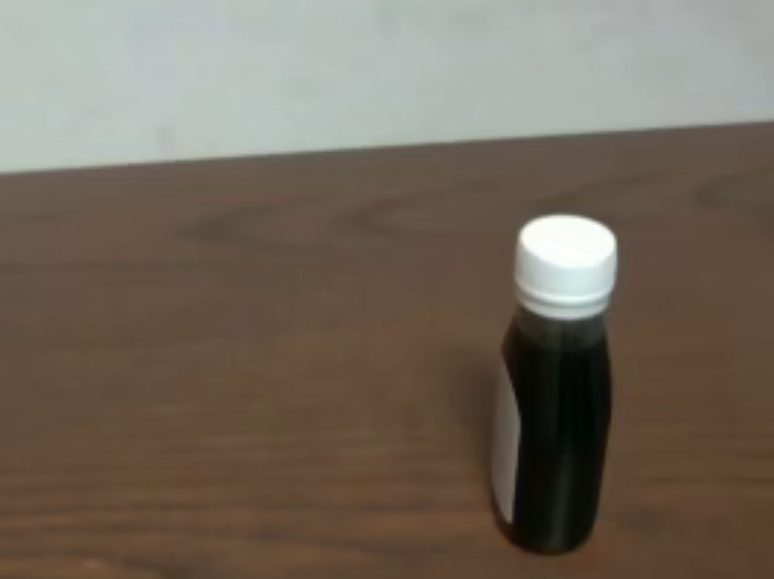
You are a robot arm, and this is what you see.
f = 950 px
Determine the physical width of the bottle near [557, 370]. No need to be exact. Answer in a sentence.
Width-wise, the bottle near [557, 370] comes in at 3 cm.
